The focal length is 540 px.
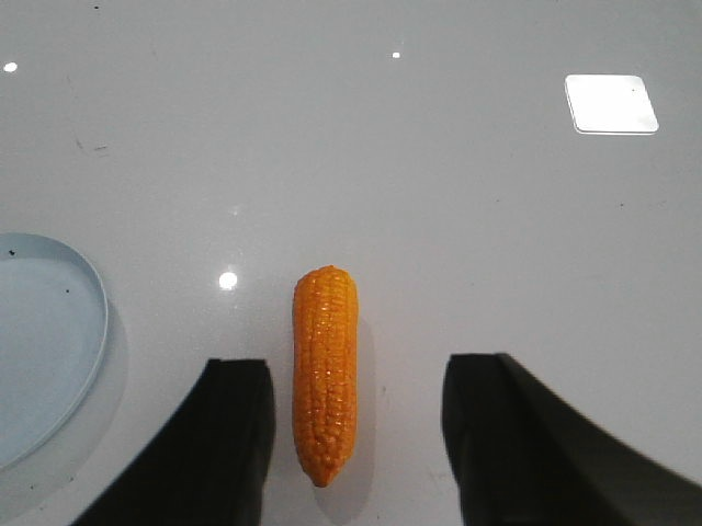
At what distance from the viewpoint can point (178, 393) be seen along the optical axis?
1.182ft

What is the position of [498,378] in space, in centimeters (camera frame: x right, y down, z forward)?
(2.9, 2.5, 10.6)

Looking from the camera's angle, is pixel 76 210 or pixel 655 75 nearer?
pixel 76 210

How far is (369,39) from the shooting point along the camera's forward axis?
56.0 centimetres

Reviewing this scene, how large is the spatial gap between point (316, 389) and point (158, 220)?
0.704 ft

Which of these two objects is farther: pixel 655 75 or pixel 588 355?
pixel 655 75

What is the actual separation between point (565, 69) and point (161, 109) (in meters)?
0.388

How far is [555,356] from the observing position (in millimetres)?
369

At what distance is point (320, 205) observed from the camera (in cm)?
44.3

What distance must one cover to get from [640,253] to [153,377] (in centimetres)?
36.5

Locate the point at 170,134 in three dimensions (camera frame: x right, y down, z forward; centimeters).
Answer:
(-16.0, -10.5, 49.1)

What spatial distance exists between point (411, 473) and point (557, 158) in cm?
29.1

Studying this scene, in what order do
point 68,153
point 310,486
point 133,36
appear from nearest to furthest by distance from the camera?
point 310,486
point 68,153
point 133,36

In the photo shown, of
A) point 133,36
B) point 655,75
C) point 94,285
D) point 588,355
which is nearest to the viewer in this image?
point 588,355

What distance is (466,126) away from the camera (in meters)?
0.489

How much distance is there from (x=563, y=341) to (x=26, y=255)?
15.80 inches

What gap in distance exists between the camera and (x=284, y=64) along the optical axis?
1.778ft

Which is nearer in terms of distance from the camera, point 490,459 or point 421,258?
point 490,459

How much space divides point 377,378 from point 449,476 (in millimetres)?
73

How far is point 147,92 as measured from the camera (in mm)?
522

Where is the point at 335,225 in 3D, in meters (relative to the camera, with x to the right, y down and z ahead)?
(-0.010, -0.020, 0.432)

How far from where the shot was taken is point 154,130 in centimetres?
49.3

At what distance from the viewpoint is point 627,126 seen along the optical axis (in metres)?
0.484
